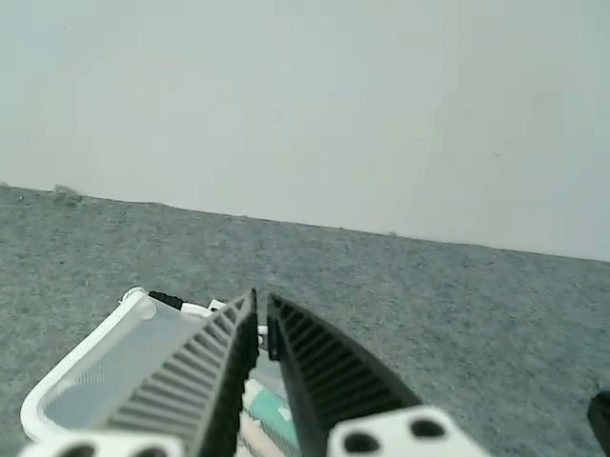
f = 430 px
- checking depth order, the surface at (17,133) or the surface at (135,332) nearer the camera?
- The surface at (135,332)
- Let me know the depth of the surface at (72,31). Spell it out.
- Thirty-nine centimetres
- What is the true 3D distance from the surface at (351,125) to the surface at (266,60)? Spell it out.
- Ten centimetres
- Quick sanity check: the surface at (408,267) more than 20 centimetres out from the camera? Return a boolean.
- True
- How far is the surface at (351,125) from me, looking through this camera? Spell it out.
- Forty-four centimetres
